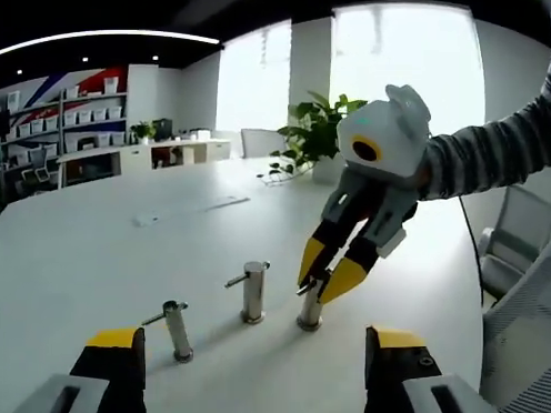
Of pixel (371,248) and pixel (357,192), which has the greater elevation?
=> pixel (357,192)
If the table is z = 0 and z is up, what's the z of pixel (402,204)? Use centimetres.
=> 13.8 centimetres
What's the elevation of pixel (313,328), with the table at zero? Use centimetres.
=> 0.0 centimetres
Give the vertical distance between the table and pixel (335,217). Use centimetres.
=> 11.0 centimetres
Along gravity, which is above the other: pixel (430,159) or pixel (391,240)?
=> pixel (430,159)
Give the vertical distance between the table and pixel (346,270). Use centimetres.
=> 7.9 centimetres
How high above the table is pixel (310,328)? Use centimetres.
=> 0.0 centimetres
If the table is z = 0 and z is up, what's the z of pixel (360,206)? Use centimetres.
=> 12.2 centimetres
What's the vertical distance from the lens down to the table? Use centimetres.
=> 18.4 centimetres
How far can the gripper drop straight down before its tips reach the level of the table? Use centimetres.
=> 8.4 centimetres
